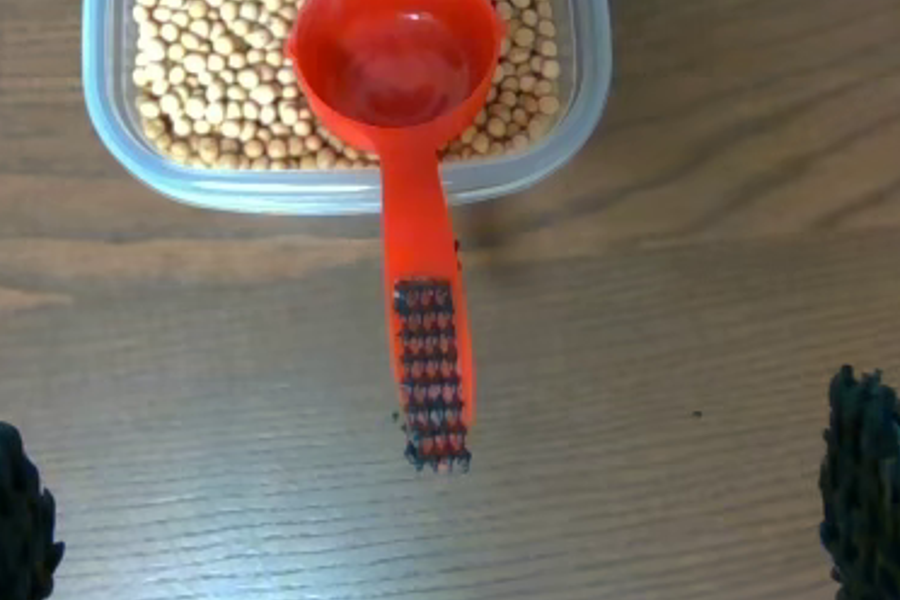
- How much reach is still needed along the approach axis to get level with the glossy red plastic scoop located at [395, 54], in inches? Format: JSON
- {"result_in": 7.6}
